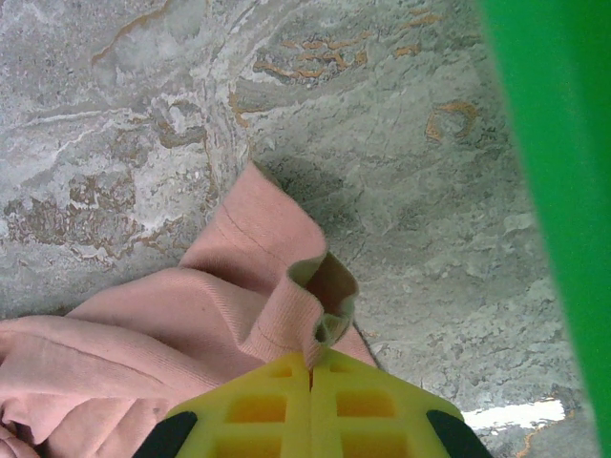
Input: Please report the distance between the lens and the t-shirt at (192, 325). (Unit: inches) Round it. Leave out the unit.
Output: 6
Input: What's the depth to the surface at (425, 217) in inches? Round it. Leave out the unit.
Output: 5
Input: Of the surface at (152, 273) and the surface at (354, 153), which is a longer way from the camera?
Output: surface at (152, 273)
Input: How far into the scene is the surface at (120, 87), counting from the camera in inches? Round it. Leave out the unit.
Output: 6
